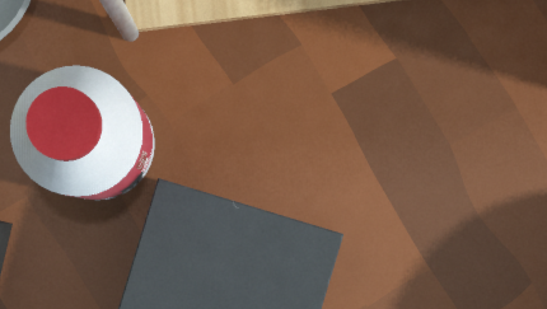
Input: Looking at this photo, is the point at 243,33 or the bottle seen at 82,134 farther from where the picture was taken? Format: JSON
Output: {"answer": "point at 243,33"}
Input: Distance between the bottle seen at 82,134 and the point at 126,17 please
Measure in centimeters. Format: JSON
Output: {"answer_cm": 9.3}
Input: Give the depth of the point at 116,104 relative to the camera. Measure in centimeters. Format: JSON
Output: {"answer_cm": 58.5}
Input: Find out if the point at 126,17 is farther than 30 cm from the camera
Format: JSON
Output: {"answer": true}
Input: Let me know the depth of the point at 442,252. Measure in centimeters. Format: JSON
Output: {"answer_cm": 69.3}
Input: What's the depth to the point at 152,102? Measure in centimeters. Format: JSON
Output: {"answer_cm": 69.3}
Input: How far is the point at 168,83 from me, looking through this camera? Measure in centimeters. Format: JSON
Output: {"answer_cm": 69.4}
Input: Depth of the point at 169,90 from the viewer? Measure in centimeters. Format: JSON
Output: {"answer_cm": 69.4}
